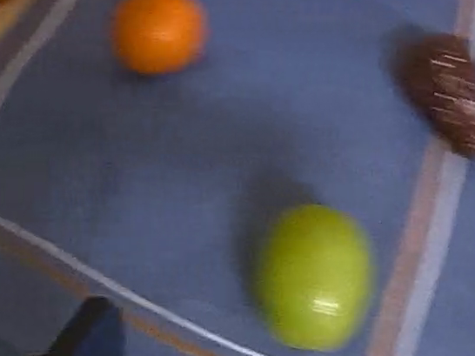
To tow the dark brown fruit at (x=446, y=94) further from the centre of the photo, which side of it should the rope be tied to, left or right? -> right
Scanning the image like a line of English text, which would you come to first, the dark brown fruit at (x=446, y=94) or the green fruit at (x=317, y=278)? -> the green fruit
